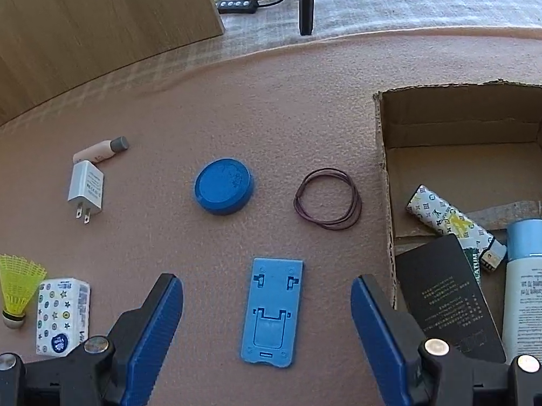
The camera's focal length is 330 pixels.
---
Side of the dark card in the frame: right.
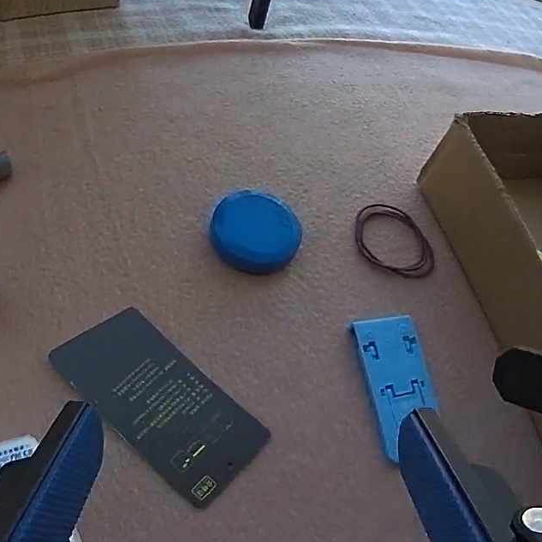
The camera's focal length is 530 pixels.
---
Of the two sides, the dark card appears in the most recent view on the left.
